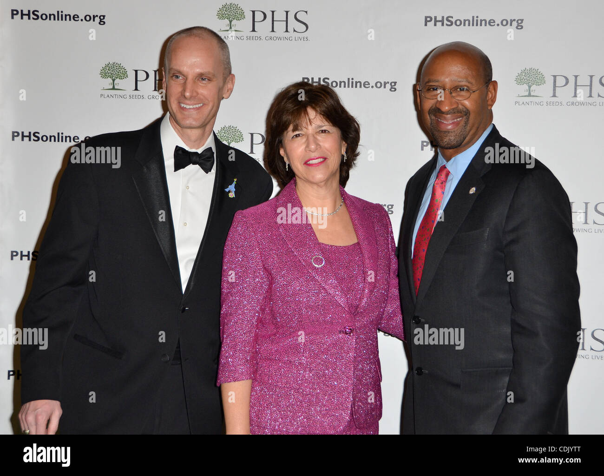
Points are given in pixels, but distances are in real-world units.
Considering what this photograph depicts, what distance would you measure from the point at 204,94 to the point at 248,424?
5.04 ft

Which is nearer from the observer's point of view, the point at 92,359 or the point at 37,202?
the point at 92,359

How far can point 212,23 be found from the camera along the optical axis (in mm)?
3240

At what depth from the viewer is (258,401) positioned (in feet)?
7.22

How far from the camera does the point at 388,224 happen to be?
2570mm

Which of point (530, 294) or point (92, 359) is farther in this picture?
point (92, 359)

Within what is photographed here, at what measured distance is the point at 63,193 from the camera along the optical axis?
2352 mm

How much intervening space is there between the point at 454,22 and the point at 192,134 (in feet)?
6.00

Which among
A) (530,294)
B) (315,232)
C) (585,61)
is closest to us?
(530,294)

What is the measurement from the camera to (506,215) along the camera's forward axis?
82.4 inches

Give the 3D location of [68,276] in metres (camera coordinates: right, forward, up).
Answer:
(-1.04, 2.33, -0.17)

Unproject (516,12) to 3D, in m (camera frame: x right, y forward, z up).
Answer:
(1.32, 3.22, 1.38)

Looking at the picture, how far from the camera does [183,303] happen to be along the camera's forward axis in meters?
2.39

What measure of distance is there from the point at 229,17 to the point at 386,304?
202cm

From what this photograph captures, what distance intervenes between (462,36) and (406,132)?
67 centimetres

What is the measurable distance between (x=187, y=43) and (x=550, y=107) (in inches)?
87.5

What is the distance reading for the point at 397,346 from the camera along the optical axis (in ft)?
11.1

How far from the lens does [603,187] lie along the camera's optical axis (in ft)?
10.6

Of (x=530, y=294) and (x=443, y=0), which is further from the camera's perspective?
(x=443, y=0)

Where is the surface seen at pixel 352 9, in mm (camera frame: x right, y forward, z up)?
(312, 3225, 1400)

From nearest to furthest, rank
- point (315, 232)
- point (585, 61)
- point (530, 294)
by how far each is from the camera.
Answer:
point (530, 294), point (315, 232), point (585, 61)

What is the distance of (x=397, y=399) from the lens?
3.36m

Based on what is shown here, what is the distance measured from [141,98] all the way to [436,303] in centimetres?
223
